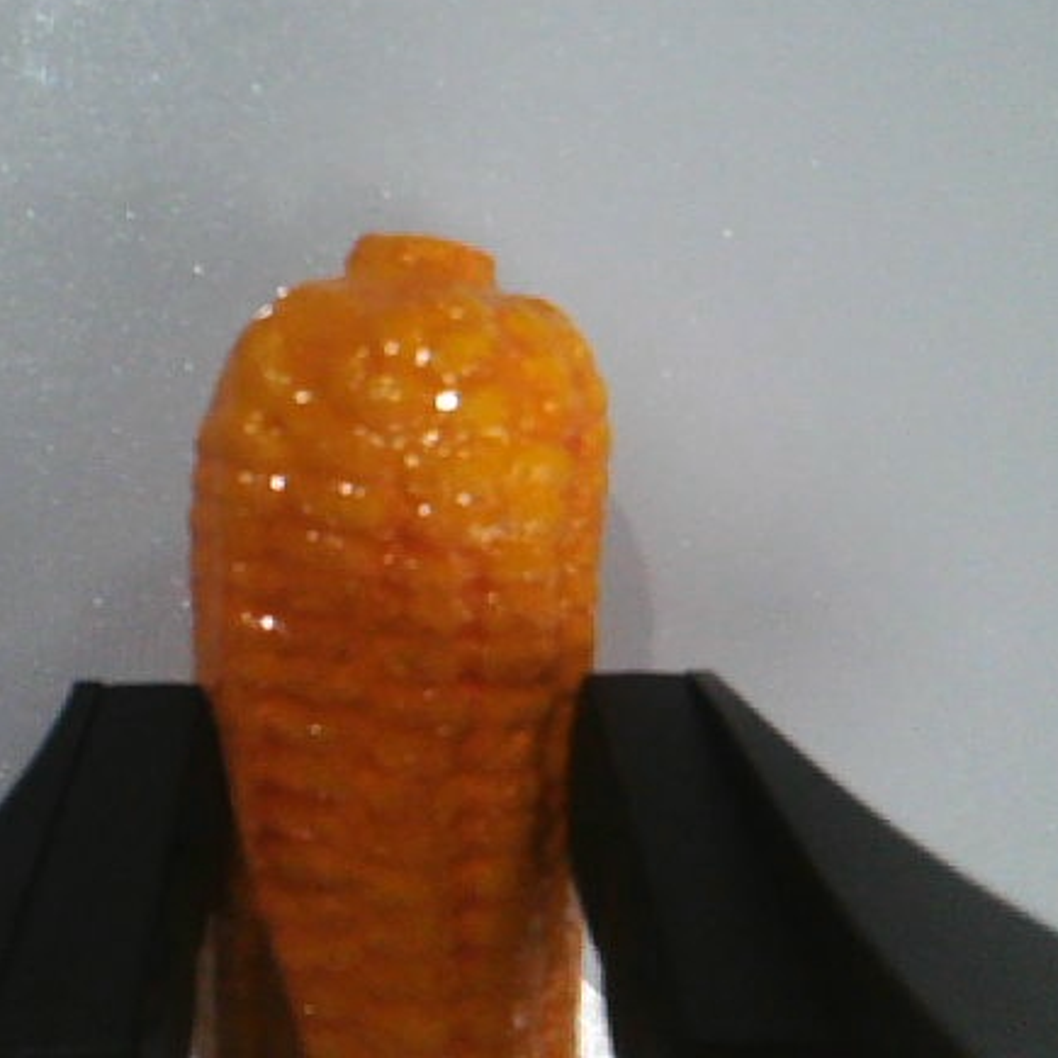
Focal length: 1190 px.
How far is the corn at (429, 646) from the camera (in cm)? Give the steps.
True span ≈ 3.7 cm
Opposite edges: (198, 646), (592, 646)
Apparent span = 592 - 198 = 394 px
Depth = focal length * true span / apparent span = 1190 * 3.7 / 394 = 11.2 cm
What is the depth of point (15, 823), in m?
0.090
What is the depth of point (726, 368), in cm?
16.1
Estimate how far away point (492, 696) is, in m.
0.106
